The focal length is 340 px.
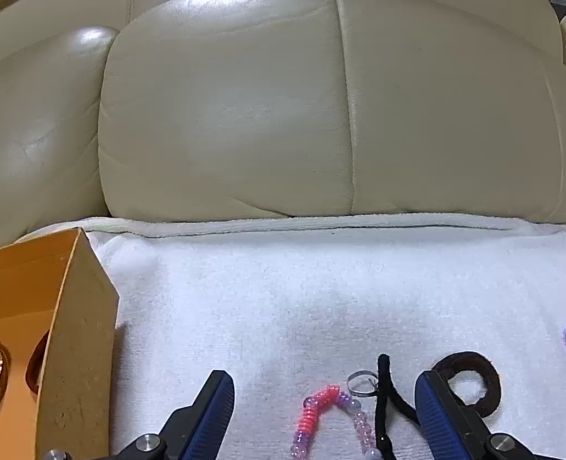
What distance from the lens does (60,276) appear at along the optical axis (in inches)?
7.10

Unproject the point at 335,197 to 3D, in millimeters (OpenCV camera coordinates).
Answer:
(44, -28, 284)

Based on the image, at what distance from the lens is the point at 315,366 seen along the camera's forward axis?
0.175m

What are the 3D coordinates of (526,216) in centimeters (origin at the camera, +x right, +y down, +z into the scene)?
(27.3, -2.8, 31.2)

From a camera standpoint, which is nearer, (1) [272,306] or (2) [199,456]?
(2) [199,456]

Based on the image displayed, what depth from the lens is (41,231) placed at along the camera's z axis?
11.31 inches

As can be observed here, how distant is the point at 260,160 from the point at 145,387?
0.635 ft

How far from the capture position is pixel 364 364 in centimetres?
17.4

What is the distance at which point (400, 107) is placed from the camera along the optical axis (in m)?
0.272

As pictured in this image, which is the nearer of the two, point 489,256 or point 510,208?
point 489,256

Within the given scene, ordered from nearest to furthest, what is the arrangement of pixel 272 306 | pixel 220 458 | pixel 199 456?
pixel 199 456 → pixel 220 458 → pixel 272 306

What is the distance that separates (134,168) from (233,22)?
16.7 cm

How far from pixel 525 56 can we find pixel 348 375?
42.8 cm

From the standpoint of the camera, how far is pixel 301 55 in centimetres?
27.2

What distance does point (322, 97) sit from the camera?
271 mm

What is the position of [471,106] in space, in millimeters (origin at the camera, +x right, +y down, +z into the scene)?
(178, -130, 280)

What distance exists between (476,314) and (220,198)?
223mm

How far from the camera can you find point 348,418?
0.482 feet

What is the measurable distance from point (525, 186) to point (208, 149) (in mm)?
327

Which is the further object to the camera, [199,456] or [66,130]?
[66,130]

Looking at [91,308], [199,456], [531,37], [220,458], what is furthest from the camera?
[531,37]

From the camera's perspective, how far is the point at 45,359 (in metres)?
0.105

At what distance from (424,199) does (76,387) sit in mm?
298
